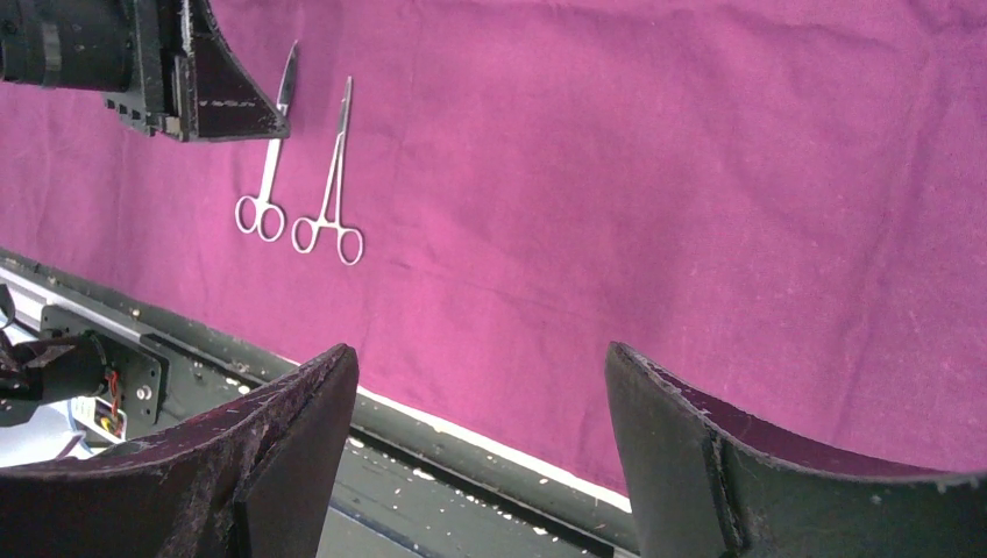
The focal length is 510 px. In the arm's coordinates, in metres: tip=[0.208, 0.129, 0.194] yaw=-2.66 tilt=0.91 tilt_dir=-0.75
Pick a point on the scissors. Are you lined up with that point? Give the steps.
Scissors: at (265, 208)
Where the gripper would land if lowered straight down: (598, 308)
Offset right in the image ≈ -0.276 m
Offset up in the image ≈ 0.073 m
Image right, in the arm's axes = (cos(yaw), sin(yaw)) = (cos(-2.66), sin(-2.66)) = (-0.886, -0.463)
Image up, in the arm's axes = (-sin(yaw), cos(yaw)) = (0.463, -0.886)
Move = offset right · image right + offset up · image up = -0.276 · (-0.886, -0.463) + 0.073 · (0.463, -0.886) = (0.278, 0.063) m
Target = tip + move = (0.208, 0.129) + (0.278, 0.063) = (0.486, 0.192) m
Distance to move = √(0.278² + 0.063²) = 0.285 m
Lined up (within 0.02 m)? 0.285 ≥ 0.02, so no
